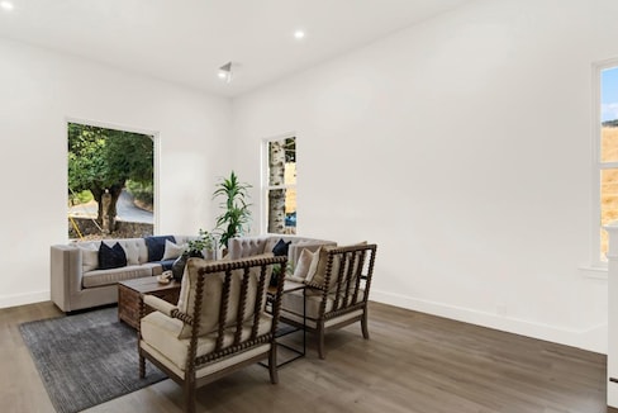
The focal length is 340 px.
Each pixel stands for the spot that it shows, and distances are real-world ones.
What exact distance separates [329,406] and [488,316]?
236cm

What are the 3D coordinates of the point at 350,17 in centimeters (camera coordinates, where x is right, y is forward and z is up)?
(46, 408, 222)

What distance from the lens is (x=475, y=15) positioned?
3921 millimetres

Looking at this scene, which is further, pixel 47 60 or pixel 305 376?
pixel 47 60

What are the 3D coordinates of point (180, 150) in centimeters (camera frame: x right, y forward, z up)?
(-236, 598, 102)

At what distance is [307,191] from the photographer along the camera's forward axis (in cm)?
555

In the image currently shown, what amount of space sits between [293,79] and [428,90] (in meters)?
2.36

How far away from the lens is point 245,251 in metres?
5.15

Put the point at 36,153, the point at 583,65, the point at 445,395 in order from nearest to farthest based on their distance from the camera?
the point at 445,395
the point at 583,65
the point at 36,153

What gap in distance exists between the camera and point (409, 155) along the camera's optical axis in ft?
14.5

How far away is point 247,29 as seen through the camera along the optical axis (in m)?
4.23

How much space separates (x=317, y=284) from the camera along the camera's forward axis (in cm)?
303

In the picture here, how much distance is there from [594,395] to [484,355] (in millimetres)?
734

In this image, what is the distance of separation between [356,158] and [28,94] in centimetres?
456

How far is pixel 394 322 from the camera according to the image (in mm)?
3932

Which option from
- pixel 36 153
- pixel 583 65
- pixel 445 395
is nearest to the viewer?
pixel 445 395

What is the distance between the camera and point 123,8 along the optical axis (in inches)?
141

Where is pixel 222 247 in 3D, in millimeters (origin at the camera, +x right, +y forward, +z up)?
(-1660, 6263, -777)

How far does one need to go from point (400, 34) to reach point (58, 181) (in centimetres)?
505

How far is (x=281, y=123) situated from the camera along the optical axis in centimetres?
591

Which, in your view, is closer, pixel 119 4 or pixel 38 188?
pixel 119 4

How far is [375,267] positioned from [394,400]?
2.43 m

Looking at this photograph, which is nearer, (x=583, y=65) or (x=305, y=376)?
(x=305, y=376)
